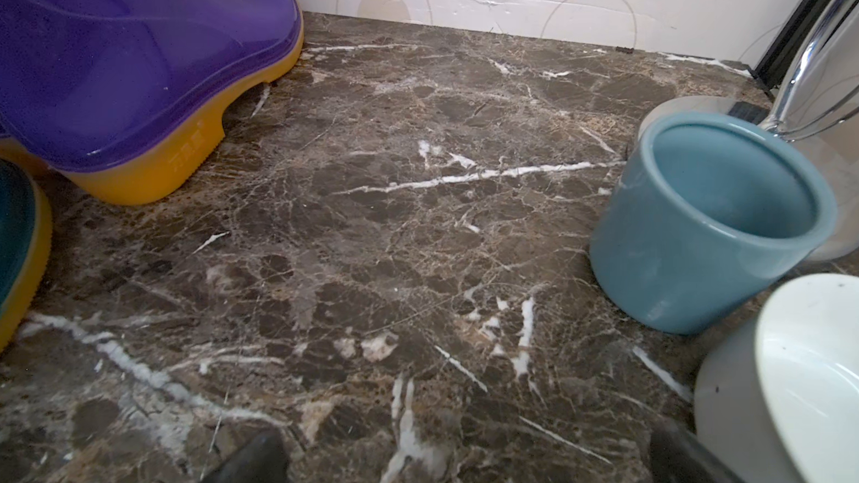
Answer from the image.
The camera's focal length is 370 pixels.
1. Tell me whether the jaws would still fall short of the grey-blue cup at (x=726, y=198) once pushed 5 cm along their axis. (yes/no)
Yes
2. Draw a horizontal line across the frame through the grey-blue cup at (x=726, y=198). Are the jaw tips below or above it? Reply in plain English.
In the frame, the jaw tips are below the grey-blue cup at (x=726, y=198).
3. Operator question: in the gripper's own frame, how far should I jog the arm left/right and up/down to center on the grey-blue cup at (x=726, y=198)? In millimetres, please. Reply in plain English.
The in-plane displacement from the gripper axis to the grey-blue cup at (x=726, y=198) amounts to 129 mm right and 20 mm up.
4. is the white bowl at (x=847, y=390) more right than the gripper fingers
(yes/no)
Yes
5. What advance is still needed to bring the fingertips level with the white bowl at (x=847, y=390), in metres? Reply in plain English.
Only counting the approach direction, the white bowl at (x=847, y=390) is forward of the fingertip plane by 0.056 m.
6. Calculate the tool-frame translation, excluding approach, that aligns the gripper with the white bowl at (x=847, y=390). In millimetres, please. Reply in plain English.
In gripper coordinates, pointing the fingers straight at the white bowl at (x=847, y=390) calls for a shift of 168 mm right and 43 mm down.
